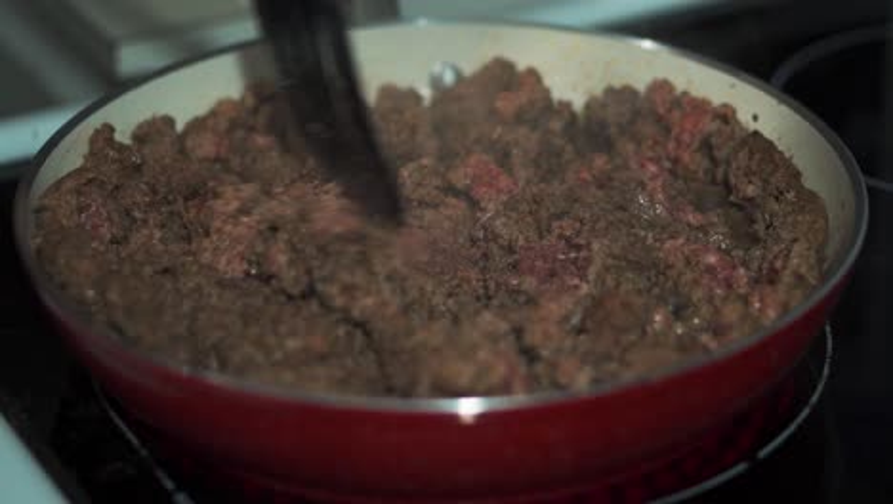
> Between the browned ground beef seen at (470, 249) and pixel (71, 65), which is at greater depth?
pixel (71, 65)
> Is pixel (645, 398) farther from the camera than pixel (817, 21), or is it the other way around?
pixel (817, 21)
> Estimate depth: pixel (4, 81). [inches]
32.1
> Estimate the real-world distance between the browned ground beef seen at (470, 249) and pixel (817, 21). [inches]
10.7
